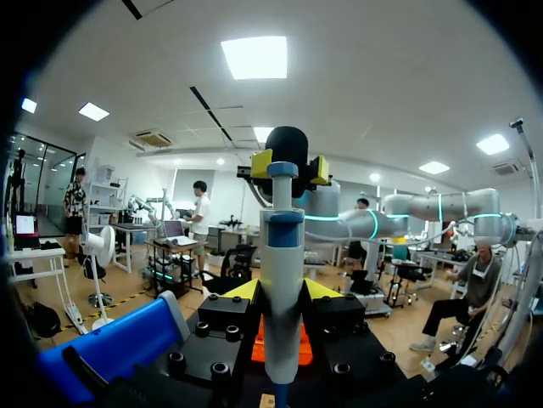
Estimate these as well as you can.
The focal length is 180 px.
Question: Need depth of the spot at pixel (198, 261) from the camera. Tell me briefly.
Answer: About 2.73 metres.

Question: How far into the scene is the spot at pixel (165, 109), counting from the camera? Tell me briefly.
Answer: Estimated at 1.99 metres.

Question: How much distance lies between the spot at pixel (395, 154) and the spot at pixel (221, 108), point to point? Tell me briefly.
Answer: Around 3.30 metres, point to point.

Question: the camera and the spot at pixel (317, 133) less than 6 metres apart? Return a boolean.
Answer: true

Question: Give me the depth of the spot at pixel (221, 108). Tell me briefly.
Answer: The depth is 2.19 metres.

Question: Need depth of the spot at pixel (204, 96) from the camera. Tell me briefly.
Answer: Depth: 1.85 metres.

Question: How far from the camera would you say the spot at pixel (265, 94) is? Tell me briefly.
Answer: Maybe 1.88 metres.

